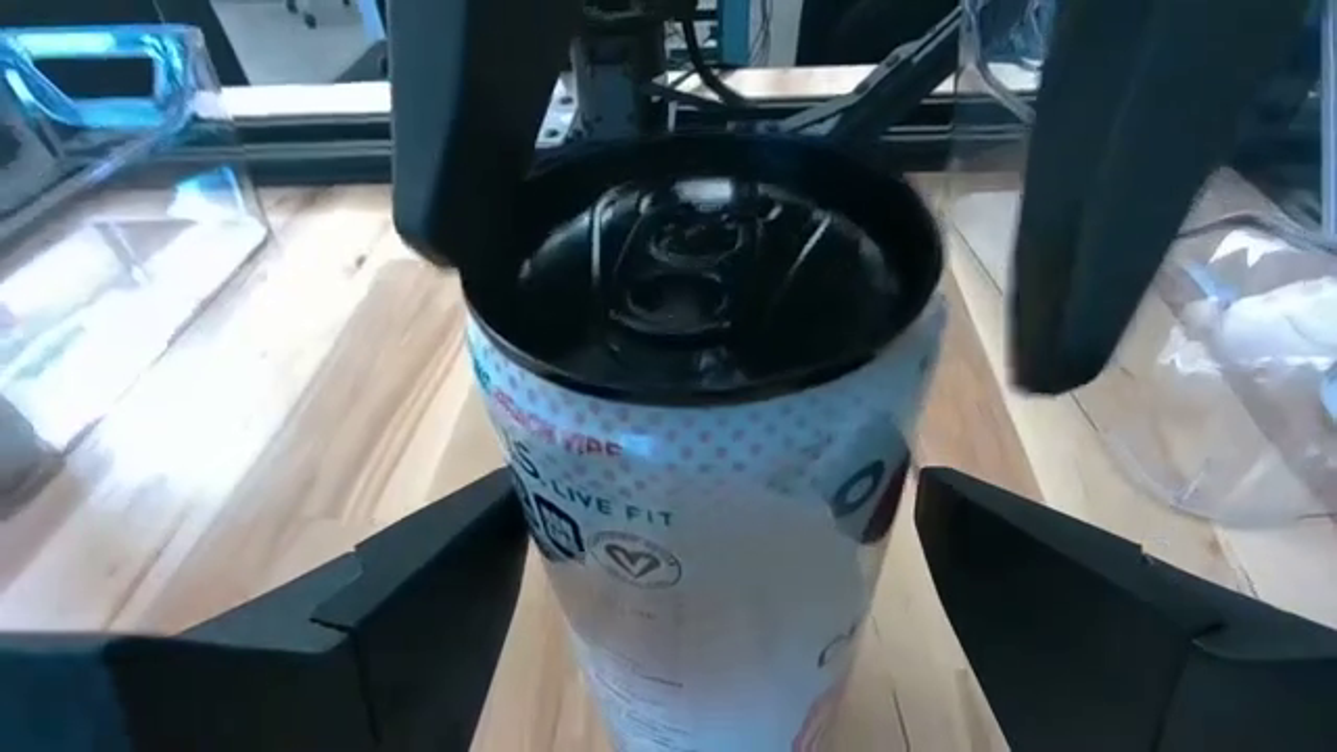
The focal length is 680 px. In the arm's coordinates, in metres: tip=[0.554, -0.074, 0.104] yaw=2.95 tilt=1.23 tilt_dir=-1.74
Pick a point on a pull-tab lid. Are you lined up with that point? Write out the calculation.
Pull-tab lid: pixel (725, 268)
Where the gripper would land, going straight down: (735, 500)
Offset right in the image ≈ 0.000 m
Offset up in the image ≈ 0.002 m
Image right, in the arm's axes = (cos(yaw), sin(yaw)) = (cos(2.95), sin(2.95)) = (-0.982, 0.190)
Image up, in the arm's axes = (-sin(yaw), cos(yaw)) = (-0.190, -0.982)
Move = offset right · image right + offset up · image up = 0.000 · (-0.982, 0.190) + 0.002 · (-0.190, -0.982) = (0.000, -0.002) m
Goal = tip + move = (0.554, -0.074) + (0.000, -0.002) = (0.554, -0.076) m
Distance to move = √(0.000² + (-0.002)²) = 0.002 m
Lined up (within 0.02 m)? 0.002 < 0.02, so yes
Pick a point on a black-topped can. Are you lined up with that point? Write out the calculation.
Black-topped can: pixel (707, 306)
Where the gripper would land, going straight down: (735, 500)
Offset right in the image ≈ -0.004 m
Offset up in the image ≈ -0.003 m
Image right, in the arm's axes = (cos(yaw), sin(yaw)) = (cos(2.95), sin(2.95)) = (-0.982, 0.190)
Image up, in the arm's axes = (-sin(yaw), cos(yaw)) = (-0.190, -0.982)
Move = offset right · image right + offset up · image up = -0.004 · (-0.982, 0.190) + (-0.003) · (-0.190, -0.982) = (0.004, 0.002) m
Goal = tip + move = (0.554, -0.074) + (0.004, 0.002) = (0.558, -0.072) m
Distance to move = √(0.004² + 0.002²) = 0.004 m
Lined up (within 0.02 m)? 0.004 < 0.02, so yes
